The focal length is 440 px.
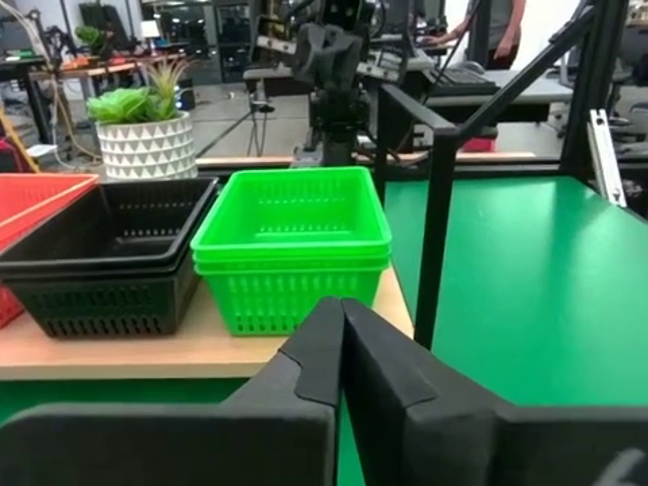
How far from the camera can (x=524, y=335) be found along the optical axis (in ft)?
1.14

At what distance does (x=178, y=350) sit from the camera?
0.27m

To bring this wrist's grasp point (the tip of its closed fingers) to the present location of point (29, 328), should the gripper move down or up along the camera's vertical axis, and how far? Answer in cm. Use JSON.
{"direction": "down", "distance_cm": 4.1}

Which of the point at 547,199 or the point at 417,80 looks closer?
the point at 547,199

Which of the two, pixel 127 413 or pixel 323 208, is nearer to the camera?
pixel 127 413

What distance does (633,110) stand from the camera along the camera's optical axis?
10.052ft

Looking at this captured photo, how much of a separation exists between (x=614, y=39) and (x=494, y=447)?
30.35 inches

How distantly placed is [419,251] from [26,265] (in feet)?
1.20

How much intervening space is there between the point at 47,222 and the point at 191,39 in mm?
4032

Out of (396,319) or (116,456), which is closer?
(116,456)

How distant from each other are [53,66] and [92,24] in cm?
60.8

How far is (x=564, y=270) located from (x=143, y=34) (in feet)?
13.44

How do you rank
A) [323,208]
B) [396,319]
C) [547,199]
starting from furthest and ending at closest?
[547,199] → [323,208] → [396,319]

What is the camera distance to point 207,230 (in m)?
0.27

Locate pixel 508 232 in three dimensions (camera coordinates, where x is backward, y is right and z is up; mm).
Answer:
(-521, 213, 12)

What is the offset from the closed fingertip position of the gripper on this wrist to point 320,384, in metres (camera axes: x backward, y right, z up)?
(0.045, -0.004, -0.001)

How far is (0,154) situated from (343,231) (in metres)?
3.67

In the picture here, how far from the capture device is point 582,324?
357 millimetres

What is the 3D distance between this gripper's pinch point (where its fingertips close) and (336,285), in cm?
14.7

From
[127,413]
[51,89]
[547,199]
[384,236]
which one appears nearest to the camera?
[127,413]

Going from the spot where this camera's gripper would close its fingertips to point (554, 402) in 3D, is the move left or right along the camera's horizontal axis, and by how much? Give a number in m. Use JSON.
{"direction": "right", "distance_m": 0.142}

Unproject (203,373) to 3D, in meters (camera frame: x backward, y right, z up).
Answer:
(-0.266, -0.075, -0.081)

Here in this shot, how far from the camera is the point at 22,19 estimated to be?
10.540 ft

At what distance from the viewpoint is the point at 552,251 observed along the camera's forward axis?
1.554 ft

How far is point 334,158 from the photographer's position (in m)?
0.70

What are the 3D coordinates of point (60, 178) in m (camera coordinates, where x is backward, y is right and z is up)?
(-0.387, -0.243, 0.059)

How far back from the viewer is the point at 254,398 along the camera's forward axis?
0.06m
